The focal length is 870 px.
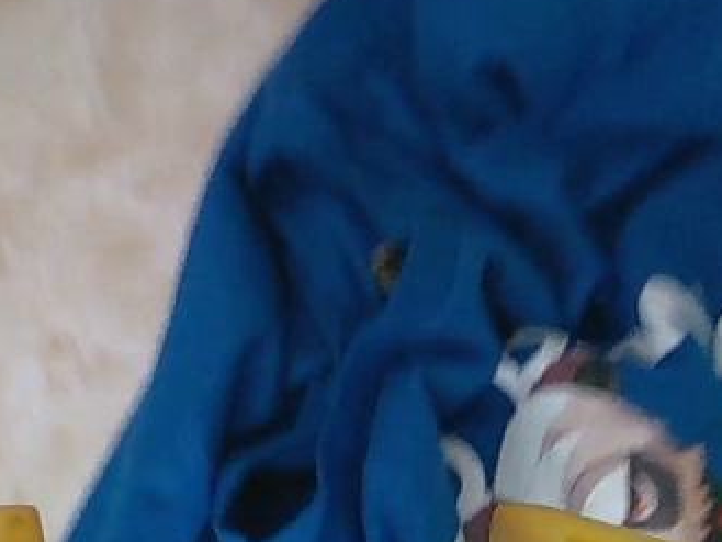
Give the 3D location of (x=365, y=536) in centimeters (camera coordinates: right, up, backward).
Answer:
(0.1, -7.7, -25.7)

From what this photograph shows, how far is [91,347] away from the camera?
0.373 m

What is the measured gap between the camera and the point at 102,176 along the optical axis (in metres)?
0.401

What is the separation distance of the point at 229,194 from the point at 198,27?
0.438ft

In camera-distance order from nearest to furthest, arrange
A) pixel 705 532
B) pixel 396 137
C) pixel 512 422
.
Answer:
pixel 705 532
pixel 512 422
pixel 396 137

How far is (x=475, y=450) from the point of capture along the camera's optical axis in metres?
0.293

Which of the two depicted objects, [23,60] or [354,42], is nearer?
[354,42]

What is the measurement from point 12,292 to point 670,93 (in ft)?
0.965

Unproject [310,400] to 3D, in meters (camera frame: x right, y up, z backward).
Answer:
(-0.018, -0.044, -0.296)

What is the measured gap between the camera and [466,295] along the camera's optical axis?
261 millimetres

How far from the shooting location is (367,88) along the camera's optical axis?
34.8cm

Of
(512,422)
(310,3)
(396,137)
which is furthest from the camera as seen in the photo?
(310,3)

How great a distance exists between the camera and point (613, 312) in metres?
0.291

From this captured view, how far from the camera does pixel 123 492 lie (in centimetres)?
26.9

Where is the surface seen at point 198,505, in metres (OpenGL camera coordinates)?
(-0.051, -0.073, -0.270)

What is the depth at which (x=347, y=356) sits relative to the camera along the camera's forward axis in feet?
0.888

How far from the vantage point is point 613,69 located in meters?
0.309

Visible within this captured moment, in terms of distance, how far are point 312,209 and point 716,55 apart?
14.6 cm

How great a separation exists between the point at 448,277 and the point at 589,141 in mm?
90

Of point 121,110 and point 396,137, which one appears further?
point 121,110

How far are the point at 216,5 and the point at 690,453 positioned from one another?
0.959ft

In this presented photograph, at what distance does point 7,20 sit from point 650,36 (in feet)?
1.105
